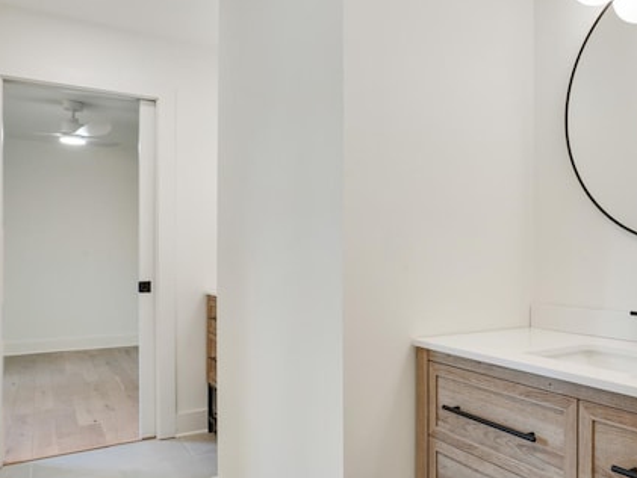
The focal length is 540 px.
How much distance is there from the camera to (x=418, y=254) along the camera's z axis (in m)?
1.56

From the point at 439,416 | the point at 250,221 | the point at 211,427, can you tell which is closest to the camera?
the point at 439,416

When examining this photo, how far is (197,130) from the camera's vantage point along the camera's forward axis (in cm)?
359

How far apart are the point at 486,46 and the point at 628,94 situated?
1.55 ft

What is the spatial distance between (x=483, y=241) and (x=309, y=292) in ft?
1.91

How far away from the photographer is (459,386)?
141cm

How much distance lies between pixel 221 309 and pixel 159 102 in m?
1.68

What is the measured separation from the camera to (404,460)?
154 centimetres

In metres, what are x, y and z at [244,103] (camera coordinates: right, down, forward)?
(-0.29, -0.54, 2.19)

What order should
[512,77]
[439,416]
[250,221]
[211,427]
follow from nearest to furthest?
[439,416] < [512,77] < [250,221] < [211,427]

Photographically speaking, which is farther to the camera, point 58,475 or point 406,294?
point 58,475

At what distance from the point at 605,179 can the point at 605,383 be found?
2.64ft

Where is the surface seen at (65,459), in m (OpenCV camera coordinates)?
(-1.38, 1.22, 3.14)

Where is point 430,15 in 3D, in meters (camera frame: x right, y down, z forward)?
(0.34, -0.67, 1.60)

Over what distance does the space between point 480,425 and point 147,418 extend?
2.68 m

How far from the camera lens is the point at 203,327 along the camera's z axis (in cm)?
358

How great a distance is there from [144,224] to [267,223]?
1.87m

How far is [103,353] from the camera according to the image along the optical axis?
623 centimetres

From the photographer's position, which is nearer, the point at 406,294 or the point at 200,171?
the point at 406,294

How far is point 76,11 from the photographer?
3224 millimetres

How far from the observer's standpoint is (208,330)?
11.6 feet

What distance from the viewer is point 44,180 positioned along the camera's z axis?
627 cm
